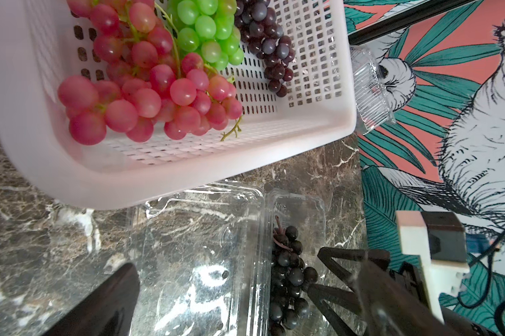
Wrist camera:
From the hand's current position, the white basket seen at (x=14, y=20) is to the left.
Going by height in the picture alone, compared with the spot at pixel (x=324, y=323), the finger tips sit higher.
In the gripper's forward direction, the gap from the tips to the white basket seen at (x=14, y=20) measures 2.5 cm.
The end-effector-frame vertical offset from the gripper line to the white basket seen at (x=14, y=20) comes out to 9.0 cm up.
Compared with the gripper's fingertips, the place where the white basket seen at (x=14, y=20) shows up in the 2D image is higher.
